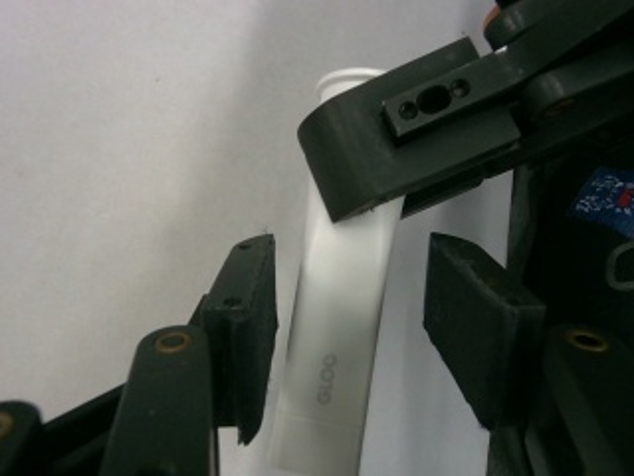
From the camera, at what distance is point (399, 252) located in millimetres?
169

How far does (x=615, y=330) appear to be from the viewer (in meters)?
0.228

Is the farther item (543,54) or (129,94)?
(129,94)

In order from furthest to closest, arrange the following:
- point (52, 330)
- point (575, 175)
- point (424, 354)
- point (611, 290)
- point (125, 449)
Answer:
point (575, 175) → point (611, 290) → point (424, 354) → point (52, 330) → point (125, 449)

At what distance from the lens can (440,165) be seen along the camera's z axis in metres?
0.082

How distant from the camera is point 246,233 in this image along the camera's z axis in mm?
160

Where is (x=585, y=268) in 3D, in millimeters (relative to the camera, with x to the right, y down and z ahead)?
(151, 17, 241)

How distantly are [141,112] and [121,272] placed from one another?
2.44 inches

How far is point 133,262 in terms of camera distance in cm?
15.0

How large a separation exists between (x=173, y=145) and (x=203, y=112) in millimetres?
18

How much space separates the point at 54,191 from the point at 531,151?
155mm

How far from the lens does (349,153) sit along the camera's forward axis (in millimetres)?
85

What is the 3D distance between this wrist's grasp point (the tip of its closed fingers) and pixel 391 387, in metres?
0.066

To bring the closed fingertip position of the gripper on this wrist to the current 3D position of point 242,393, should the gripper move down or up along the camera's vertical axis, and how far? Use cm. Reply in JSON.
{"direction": "down", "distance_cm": 1.9}

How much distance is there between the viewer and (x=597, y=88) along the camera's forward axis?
0.237 feet

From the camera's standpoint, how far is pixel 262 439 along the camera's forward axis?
5.67 inches

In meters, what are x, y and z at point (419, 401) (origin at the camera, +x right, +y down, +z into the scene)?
(0.037, 0.060, 0.157)

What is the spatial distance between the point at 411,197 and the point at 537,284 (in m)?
0.183

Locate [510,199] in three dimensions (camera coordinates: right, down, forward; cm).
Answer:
(8.3, -1.7, 18.5)

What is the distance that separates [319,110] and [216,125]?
0.299ft

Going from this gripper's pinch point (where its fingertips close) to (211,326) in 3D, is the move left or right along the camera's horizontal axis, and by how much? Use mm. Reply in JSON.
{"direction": "left", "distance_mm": 27}

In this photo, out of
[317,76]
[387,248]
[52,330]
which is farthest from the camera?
[317,76]

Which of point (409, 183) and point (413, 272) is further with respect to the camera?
point (413, 272)

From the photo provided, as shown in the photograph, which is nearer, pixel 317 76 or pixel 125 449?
pixel 125 449

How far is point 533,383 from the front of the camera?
6.9 centimetres

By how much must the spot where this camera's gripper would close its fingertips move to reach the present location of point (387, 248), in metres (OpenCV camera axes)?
(0.006, -0.005, -0.020)

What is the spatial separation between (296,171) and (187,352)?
115 millimetres
